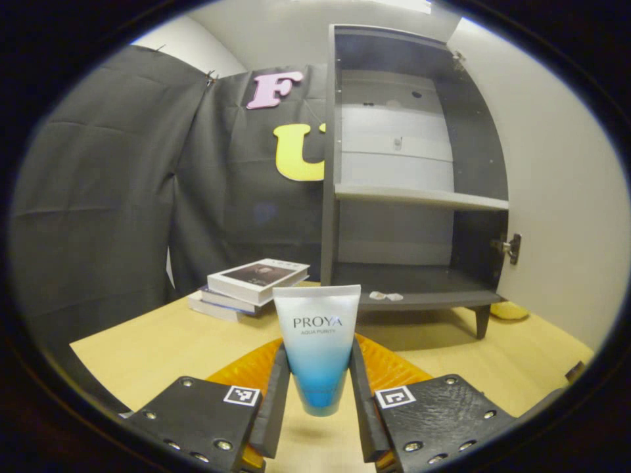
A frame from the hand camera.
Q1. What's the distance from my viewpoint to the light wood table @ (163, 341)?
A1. 322 mm.

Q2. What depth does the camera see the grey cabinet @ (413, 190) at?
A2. 314 mm.

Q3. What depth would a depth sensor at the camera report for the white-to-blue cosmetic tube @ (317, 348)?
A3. 107 mm.

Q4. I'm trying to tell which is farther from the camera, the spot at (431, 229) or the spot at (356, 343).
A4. The spot at (431, 229).

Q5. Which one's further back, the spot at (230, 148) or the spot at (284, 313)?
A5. The spot at (230, 148).

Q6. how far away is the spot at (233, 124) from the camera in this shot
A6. 890 mm.

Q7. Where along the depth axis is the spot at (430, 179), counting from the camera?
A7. 581 mm.

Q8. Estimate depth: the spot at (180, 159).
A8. 875 mm.

